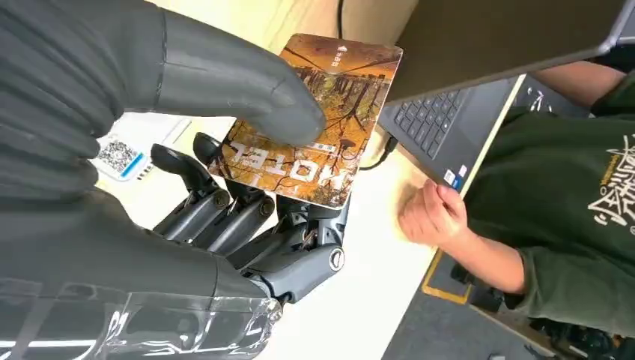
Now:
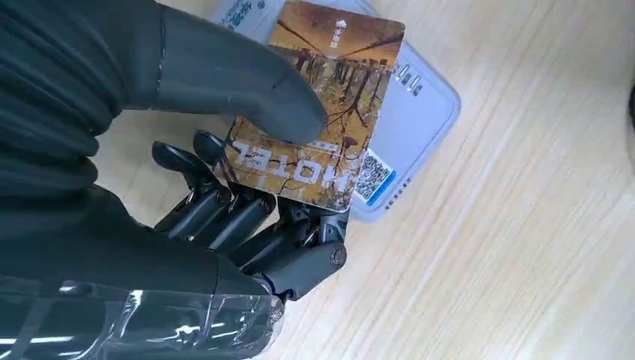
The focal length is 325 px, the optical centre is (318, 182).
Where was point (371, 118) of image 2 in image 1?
moved
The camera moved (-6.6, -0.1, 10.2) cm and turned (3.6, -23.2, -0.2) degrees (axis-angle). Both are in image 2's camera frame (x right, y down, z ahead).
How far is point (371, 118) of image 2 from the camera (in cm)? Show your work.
Match in image 1: it moved, so can't triangulate
Depth ≈ 12.8 cm
